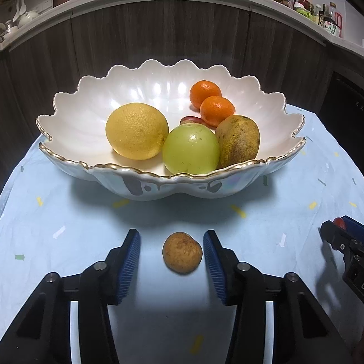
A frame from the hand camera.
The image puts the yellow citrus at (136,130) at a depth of 12.8 centimeters.
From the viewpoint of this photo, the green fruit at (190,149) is 12.4 centimeters away.
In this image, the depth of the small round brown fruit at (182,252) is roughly 9.8 centimeters.
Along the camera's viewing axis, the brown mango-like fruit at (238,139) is 12.1 centimeters out.
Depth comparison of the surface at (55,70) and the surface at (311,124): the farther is the surface at (55,70).
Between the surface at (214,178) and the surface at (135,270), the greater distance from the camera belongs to the surface at (135,270).
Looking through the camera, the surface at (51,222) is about 11.7 centimeters away.
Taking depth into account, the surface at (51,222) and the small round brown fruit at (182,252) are 11.8 centimeters apart.
